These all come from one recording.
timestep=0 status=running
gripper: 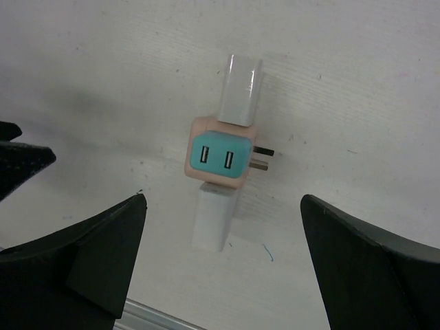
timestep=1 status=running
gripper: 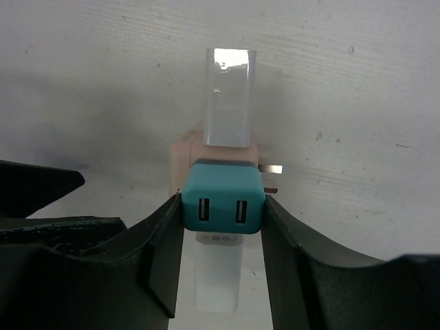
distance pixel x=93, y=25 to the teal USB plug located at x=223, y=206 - 7.4 inches
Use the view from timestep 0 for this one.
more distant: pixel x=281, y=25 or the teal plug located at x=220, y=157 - Pixel x=281, y=25
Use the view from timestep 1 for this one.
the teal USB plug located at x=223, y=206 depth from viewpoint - 5.1 inches
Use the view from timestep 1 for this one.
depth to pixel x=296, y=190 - 9.0 inches
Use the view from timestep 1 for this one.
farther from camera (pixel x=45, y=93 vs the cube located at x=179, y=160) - Pixel x=45, y=93
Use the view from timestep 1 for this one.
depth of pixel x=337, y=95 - 8.0 inches
